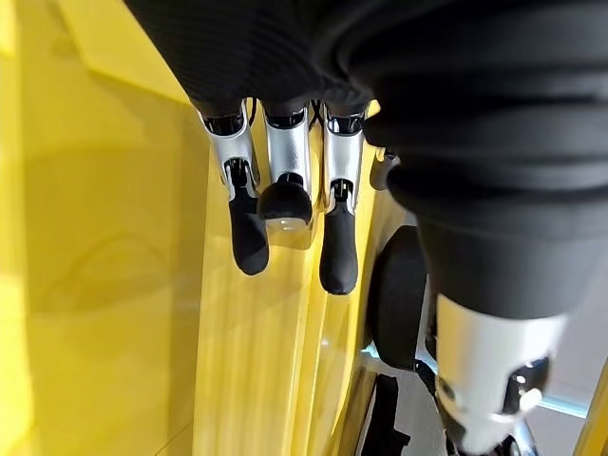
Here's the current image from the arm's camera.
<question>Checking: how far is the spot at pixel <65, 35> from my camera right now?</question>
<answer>about 15.5 centimetres</answer>
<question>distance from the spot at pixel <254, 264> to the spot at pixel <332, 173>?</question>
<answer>about 5.8 centimetres</answer>
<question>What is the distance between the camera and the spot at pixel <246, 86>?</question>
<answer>about 8.4 centimetres</answer>
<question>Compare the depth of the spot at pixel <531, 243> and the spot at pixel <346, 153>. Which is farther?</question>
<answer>the spot at pixel <346, 153></answer>
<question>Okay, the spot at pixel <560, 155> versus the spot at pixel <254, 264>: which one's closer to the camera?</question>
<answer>the spot at pixel <560, 155></answer>
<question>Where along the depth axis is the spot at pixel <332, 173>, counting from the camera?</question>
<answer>about 14.4 centimetres</answer>
